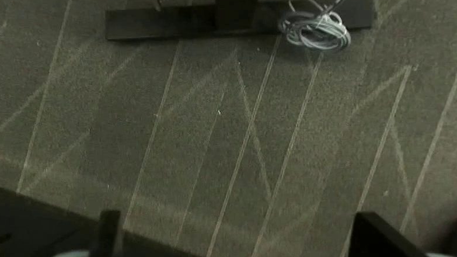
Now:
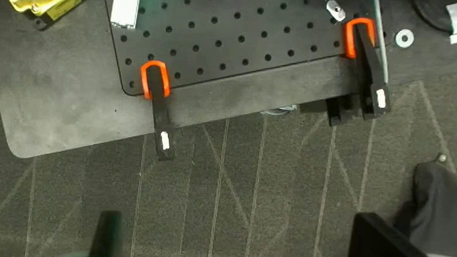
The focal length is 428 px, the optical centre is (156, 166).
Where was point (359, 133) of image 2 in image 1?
[428, 111]
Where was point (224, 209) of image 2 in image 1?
[246, 173]
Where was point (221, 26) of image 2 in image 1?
out of view
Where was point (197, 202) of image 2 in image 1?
[215, 159]
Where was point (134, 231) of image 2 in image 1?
[139, 178]
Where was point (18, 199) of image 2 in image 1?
[24, 119]
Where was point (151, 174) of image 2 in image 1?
[169, 118]
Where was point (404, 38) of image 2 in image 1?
out of view
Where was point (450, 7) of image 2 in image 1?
out of view
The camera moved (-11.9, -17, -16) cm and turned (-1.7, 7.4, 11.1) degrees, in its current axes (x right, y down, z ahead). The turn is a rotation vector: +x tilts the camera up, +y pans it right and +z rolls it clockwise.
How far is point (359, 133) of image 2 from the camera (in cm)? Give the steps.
Same point in image 1: (428, 111)
Lens distortion: small
With the camera's turn undone = (428, 111) rotated by (1.7, -7.4, -11.1) degrees = (342, 59)
Parallax in y = 59 − 133 = -74 px
Pixels from centre = 59 − 166 = -107 px
Depth = (focal length × move down − pixels from centre × move ahead) ÷ parallax = (428 × (-17) − (-107) × (-16)) ÷ (-74) = (-7276 − 1712) ÷ (-74) = -8988 ÷ (-74) = 121.5 cm
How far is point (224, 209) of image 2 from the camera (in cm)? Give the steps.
Same point in image 1: (246, 173)
Lens distortion: small
With the camera's turn undone = (246, 173) rotated by (1.7, -7.4, -11.1) degrees = (188, 148)
Parallax in y = 148 − 209 = -61 px
Pixels from centre = 148 − 166 = -18 px
Depth = (focal length × move down − pixels from centre × move ahead) ÷ parallax = (428 × (-17) − (-18) × (-16)) ÷ (-61) = (-7276 − 288) ÷ (-61) = -7564 ÷ (-61) = 124.0 cm
